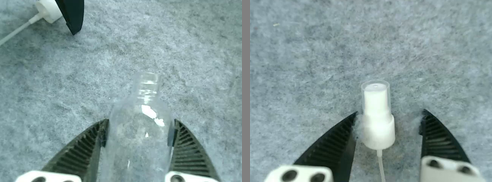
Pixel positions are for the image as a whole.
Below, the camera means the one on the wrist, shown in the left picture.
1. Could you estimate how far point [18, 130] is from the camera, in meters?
It's roughly 0.14 m from the lens.
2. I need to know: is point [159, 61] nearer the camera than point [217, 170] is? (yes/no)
No.
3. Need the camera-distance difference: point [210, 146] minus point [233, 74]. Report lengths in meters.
Approximately -0.03 m.
